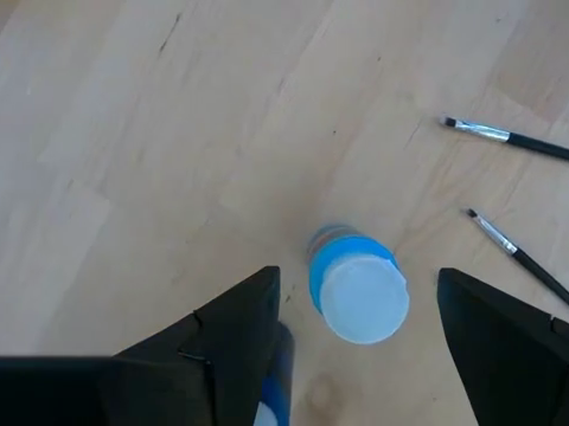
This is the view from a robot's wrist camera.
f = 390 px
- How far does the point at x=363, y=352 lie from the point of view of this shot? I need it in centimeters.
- 21.4 centimeters
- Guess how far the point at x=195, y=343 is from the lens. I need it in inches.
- 2.5 inches
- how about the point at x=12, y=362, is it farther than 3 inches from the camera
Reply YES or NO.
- NO
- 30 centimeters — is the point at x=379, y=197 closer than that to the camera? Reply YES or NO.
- YES
